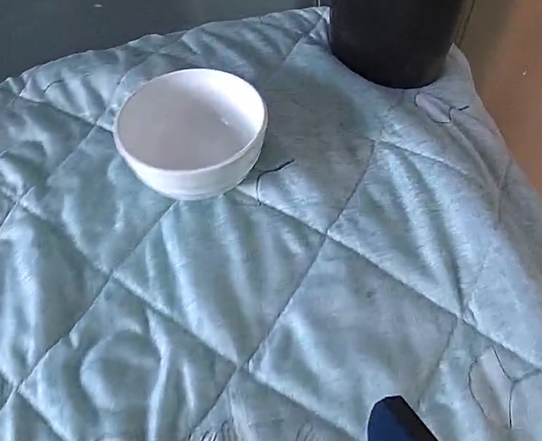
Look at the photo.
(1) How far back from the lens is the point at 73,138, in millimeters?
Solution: 348
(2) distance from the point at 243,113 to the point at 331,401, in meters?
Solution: 0.20
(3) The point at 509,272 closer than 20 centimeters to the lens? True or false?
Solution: false
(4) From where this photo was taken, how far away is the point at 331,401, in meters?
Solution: 0.24
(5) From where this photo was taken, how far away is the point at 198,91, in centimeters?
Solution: 32
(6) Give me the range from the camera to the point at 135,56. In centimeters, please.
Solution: 39
